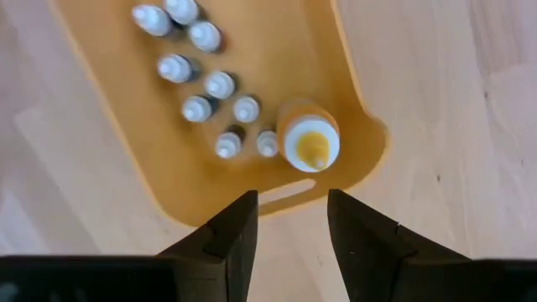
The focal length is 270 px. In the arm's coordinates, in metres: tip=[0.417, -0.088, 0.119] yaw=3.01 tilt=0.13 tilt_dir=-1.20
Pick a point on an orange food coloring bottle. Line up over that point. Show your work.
Orange food coloring bottle: at (310, 143)
Spot straight below the gripper: (292, 139)
Offset right in the image ≈ 0.008 m
Offset up in the image ≈ 0.018 m
Image right, in the arm's axes = (cos(yaw), sin(yaw)) = (cos(3.01), sin(3.01)) = (-0.991, 0.131)
Image up, in the arm's axes = (-sin(yaw), cos(yaw)) = (-0.131, -0.991)
Move = offset right × image right + offset up × image up = 0.008 × (-0.991, 0.131) + 0.018 × (-0.131, -0.991) = (-0.010, -0.017) m
Target = tip + move = (0.417, -0.088) + (-0.010, -0.017) = (0.407, -0.105) m
Length of the move = √((-0.010)² + (-0.017)²) = 0.01972 m
Lined up already (within 0.02 m)? 0.01972 < 0.02, so yes
